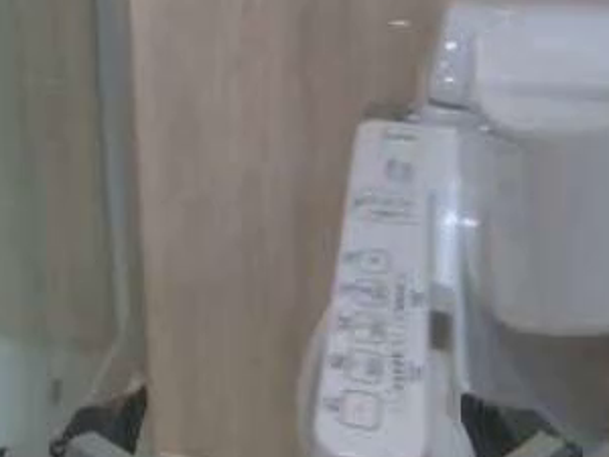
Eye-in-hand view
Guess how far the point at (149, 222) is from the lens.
36.4 inches or so.
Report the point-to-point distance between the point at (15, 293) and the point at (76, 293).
approx 6.1 inches
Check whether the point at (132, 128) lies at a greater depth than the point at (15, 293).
yep
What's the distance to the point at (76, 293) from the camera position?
Somewhere near 35.9 inches.
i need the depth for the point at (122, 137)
34.9 inches from the camera.
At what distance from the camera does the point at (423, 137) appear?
I'd estimate 23.7 inches.
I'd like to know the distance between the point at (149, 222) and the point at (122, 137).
3.9 inches
